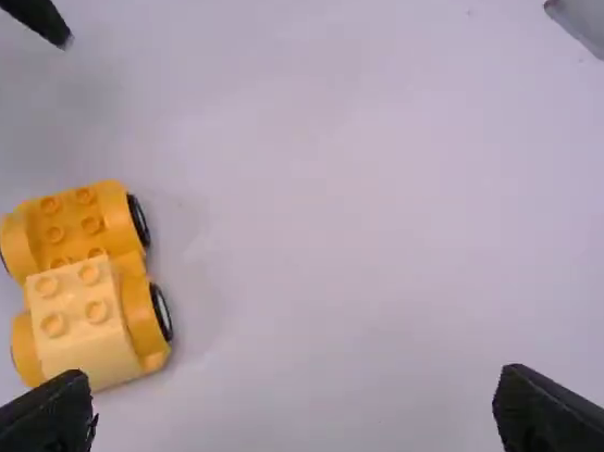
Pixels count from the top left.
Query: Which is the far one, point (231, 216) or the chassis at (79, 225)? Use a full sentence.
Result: For point (231, 216) versus the chassis at (79, 225), the deeper object is point (231, 216).
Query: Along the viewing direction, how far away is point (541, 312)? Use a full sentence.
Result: The camera depth at point (541, 312) is 8.8 inches.
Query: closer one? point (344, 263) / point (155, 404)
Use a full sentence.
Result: Of point (344, 263) and point (155, 404), the camera is closer to point (155, 404).
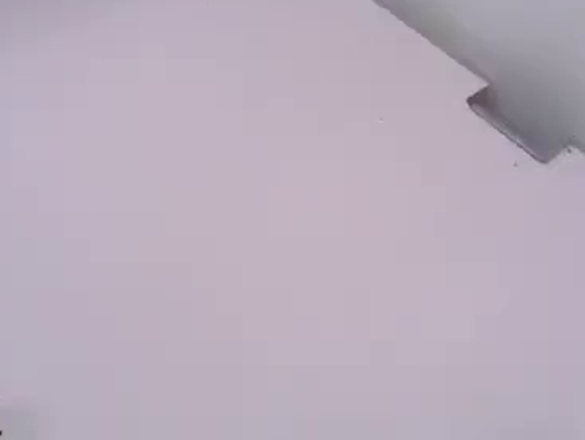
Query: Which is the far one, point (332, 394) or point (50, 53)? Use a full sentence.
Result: For point (332, 394) versus point (50, 53), the deeper object is point (50, 53).
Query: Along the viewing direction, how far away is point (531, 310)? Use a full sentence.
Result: The camera depth at point (531, 310) is 12.3 inches.
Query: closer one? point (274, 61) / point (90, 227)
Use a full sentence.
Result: Of point (274, 61) and point (90, 227), the camera is closer to point (90, 227).
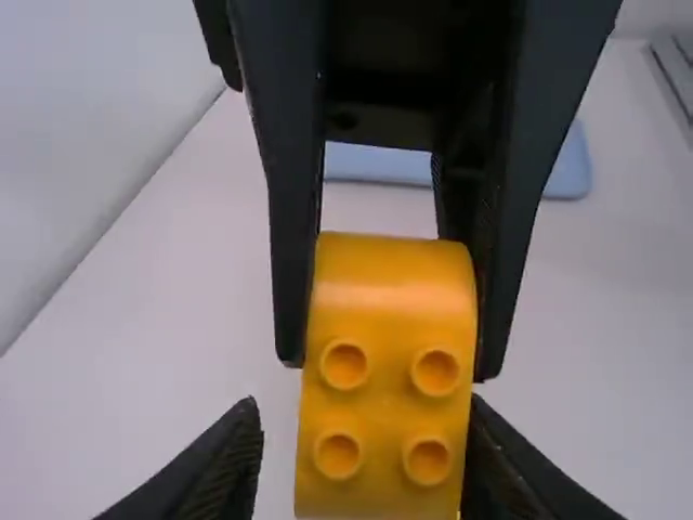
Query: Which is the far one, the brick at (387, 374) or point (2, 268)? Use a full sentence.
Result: For the brick at (387, 374) versus point (2, 268), the deeper object is point (2, 268).
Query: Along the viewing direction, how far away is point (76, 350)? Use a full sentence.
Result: The camera depth at point (76, 350) is 15.2 inches.
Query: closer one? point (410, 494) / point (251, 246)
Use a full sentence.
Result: Of point (410, 494) and point (251, 246), the camera is closer to point (410, 494).
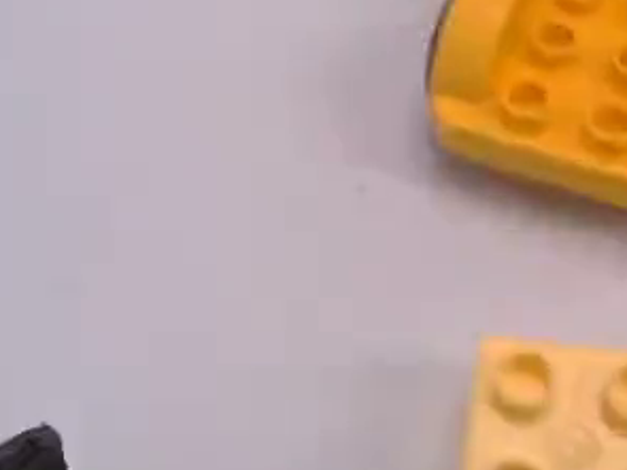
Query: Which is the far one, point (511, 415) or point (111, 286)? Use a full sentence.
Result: For point (511, 415) versus point (111, 286), the deeper object is point (111, 286).
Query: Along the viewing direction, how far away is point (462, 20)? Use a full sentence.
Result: The camera depth at point (462, 20) is 5.9 inches.
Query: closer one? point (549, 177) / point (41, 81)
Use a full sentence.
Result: Of point (549, 177) and point (41, 81), the camera is closer to point (549, 177).
